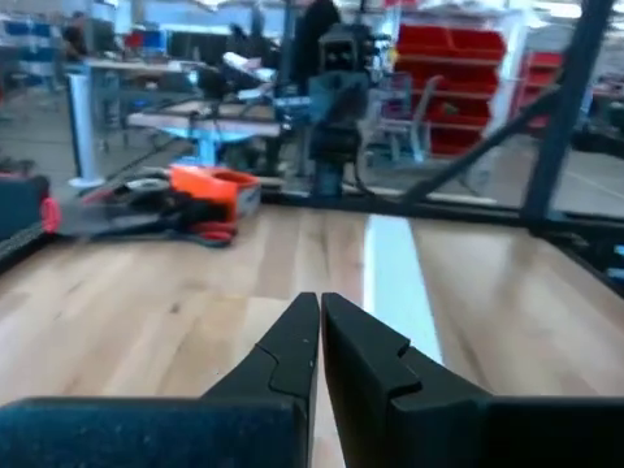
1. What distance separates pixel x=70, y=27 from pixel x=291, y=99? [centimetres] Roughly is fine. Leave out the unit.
403
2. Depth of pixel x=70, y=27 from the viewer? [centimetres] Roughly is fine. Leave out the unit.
359
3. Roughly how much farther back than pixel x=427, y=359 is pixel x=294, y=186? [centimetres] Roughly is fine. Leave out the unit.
75
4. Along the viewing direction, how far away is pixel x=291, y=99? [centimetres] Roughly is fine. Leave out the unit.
58
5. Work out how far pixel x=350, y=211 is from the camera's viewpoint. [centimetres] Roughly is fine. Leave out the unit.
79
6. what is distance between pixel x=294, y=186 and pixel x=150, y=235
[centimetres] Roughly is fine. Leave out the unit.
31
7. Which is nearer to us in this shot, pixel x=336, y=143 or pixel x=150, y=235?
pixel x=150, y=235
